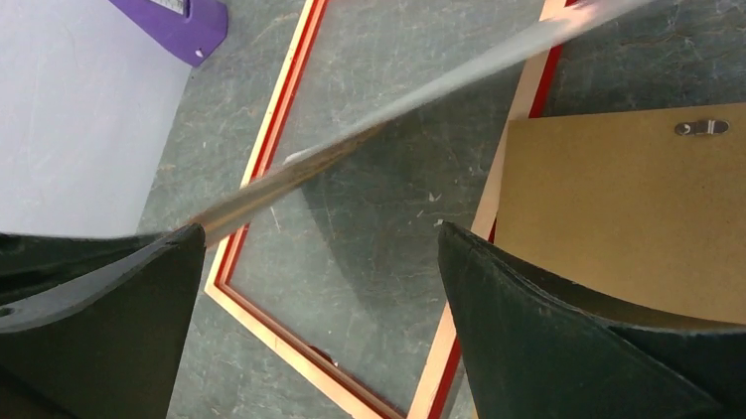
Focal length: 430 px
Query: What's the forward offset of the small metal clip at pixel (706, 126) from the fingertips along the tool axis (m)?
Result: Looks like 0.094 m.
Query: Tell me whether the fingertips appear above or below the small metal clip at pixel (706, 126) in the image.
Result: The fingertips appear below the small metal clip at pixel (706, 126) in the image.
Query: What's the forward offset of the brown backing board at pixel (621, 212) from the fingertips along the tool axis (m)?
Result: Looks like 0.069 m.
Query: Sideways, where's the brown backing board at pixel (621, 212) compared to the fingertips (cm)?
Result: About 18.3 cm right, I think.
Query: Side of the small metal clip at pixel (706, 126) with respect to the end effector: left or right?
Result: Right.
